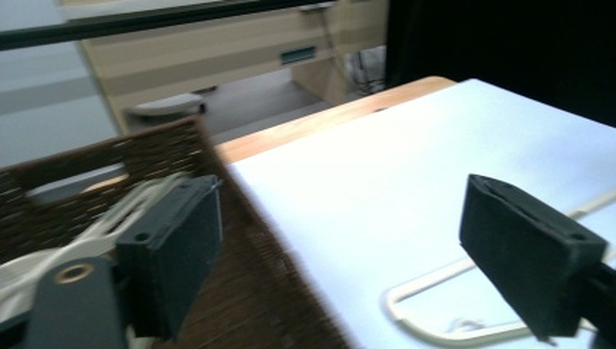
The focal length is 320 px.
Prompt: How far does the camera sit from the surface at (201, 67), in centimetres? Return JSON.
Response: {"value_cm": 141.1}

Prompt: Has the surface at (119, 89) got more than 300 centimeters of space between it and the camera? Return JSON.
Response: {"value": false}

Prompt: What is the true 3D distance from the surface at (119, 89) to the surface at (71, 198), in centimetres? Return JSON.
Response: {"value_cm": 115.8}

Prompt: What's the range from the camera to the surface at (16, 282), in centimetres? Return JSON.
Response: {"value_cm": 18.7}

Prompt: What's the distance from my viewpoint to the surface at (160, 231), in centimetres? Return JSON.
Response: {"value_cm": 6.6}

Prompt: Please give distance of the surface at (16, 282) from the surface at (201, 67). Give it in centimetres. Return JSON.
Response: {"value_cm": 137.5}

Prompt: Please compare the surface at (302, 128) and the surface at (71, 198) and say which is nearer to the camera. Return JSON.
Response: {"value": "surface at (71, 198)"}

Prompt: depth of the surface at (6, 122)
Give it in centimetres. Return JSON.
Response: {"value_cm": 109.1}

